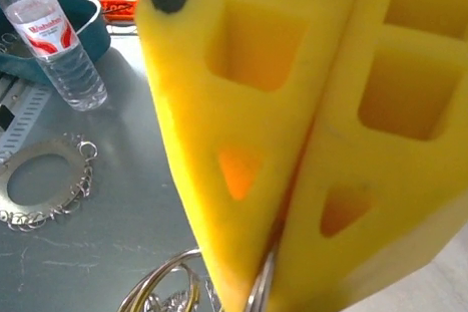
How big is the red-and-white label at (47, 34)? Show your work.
Actual size ≈ 5.8 cm
Edges: (27, 42), (71, 26)
Size in pixels = √((71 − 27)² + (42 − 26)²) = 47 px
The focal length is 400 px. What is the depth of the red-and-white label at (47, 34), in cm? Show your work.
Depth = focal length × actual size / size in pixels = 400 × 5.8 / 47 = 49.4 cm
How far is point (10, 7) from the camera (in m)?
0.475
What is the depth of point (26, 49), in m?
0.694
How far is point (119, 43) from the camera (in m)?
0.702
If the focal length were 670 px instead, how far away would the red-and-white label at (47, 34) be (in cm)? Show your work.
Depth = focal length × actual size / size in pixels = 670 × 5.8 / 47 = 82.7 cm
